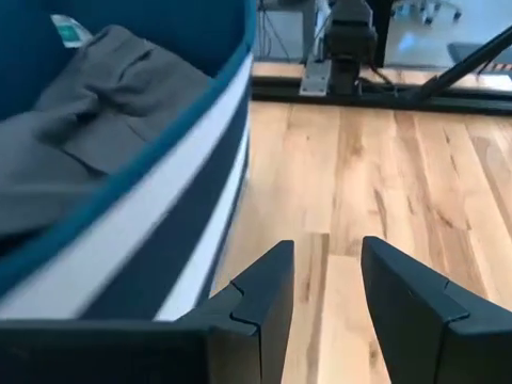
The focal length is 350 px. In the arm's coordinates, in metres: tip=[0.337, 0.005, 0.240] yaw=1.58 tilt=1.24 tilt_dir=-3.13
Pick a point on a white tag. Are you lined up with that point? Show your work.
White tag: at (75, 35)
Where the gripper would land, going straight down: below the image
Error right in the image ≈ -0.274 m
Error up in the image ≈ 0.356 m
Image right, in the arm's axes = (cos(yaw), sin(yaw)) = (cos(1.58), sin(1.58)) = (-0.009, 1.000)
Image up, in the arm's axes = (-sin(yaw), cos(yaw)) = (-1.000, -0.009)
Move = error right * image right + error up * image up = -0.274 * (-0.009, 1.000) + 0.356 * (-1.000, -0.009) = (-0.354, -0.277) m
Target = tip + move = (0.337, 0.005) + (-0.354, -0.277) = (-0.017, -0.272) m
Length of the move = sqrt((-0.354)^2 + (-0.277)^2) = 0.449 m
Lined up (within 0.02 m)? 0.449 >= 0.02, so no
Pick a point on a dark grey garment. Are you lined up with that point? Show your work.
Dark grey garment: at (133, 79)
Where the gripper would land, going straight down: below the image
Error right in the image ≈ -0.169 m
Error up in the image ≈ 0.253 m
Image right, in the arm's axes = (cos(yaw), sin(yaw)) = (cos(1.58), sin(1.58)) = (-0.009, 1.000)
Image up, in the arm's axes = (-sin(yaw), cos(yaw)) = (-1.000, -0.009)
Move = error right * image right + error up * image up = -0.169 * (-0.009, 1.000) + 0.253 * (-1.000, -0.009) = (-0.251, -0.171) m
Target = tip + move = (0.337, 0.005) + (-0.251, -0.171) = (0.086, -0.166) m
Length of the move = sqrt((-0.251)^2 + (-0.171)^2) = 0.304 m
Lined up (within 0.02 m)? 0.304 >= 0.02, so no
